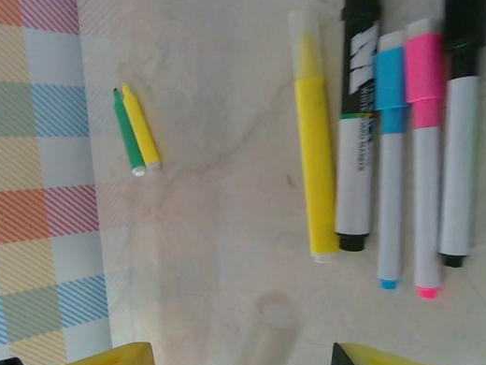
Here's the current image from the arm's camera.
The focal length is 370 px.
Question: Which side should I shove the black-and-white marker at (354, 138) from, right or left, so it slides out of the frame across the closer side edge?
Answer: left

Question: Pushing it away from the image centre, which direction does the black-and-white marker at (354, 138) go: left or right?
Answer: right

